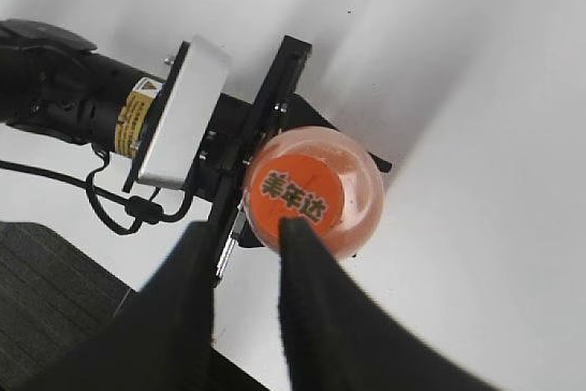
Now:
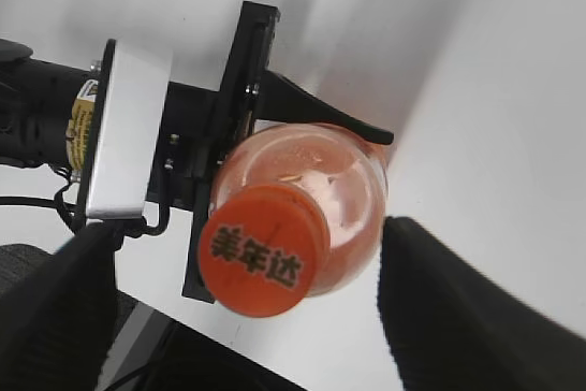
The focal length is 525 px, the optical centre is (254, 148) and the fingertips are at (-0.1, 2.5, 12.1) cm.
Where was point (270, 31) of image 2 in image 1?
[302, 63]
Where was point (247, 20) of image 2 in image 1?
[285, 51]
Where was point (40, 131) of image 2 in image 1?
[95, 112]
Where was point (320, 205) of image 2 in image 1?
[340, 179]
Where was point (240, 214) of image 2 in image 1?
[288, 164]
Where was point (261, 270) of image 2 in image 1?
[296, 206]
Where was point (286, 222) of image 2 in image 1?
[320, 175]
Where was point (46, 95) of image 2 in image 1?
[107, 83]
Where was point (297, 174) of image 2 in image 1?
[324, 157]
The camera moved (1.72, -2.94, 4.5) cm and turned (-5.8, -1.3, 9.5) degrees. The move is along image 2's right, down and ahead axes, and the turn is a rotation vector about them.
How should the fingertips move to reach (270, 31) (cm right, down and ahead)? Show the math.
Match in image 1: (302, 63)
Lens distortion: small
Corrected for the turn = (302, 63) rotated by (5.8, 1.3, -9.5) degrees = (296, -1)
Parallax in y = -1 - 31 = -32 px
Pixels from centre = -1 - 148 = -149 px
Depth = (focal length × move down - pixels from centre × move ahead) / parallax = (525 × (-2.94) - (-149) × 4.5) / (-32) = (-1543.5 - (-670.5)) / (-32) = -873 / (-32) = 27.3 cm
Right of the camera = (x - centre x) × depth / focal length = (270 - 254) × 27.3 / 525 = 0.8 cm
Down from the camera = (y - centre y) × depth / focal length = (31 - 148) × 27.3 / 525 = -6.1 cm
Offset = (right, down, depth) - fingertips = (0.8, -6.1, 27.3) - (-0.1, 2.5, 12.1) = (0.9, -8.6, 15.2) cm
Between the fingers? no
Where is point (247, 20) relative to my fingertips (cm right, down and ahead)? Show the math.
Match in image 1: (285, 51)
Lens distortion: small
Corrected for the turn = (285, 51) rotated by (5.8, 1.3, -9.5) degrees = (276, -10)
Parallax in y = -10 - 20 = -30 px
Pixels from centre = -10 - 148 = -158 px
Depth = (focal length × move down - pixels from centre × move ahead) / parallax = (525 × (-2.94) - (-158) × 4.5) / (-30) = (-1543.5 - (-711)) / (-30) = -832.5 / (-30) = 27.8 cm
Right of the camera = (x - centre x) × depth / focal length = (247 - 254) × 27.8 / 525 = -0.4 cm
Down from the camera = (y - centre y) × depth / focal length = (20 - 148) × 27.8 / 525 = -6.8 cm
Offset = (right, down, depth) - fingertips = (-0.4, -6.8, 27.8) - (-0.1, 2.5, 12.1) = (-0.3, -9.3, 15.7) cm
Between the fingers? no
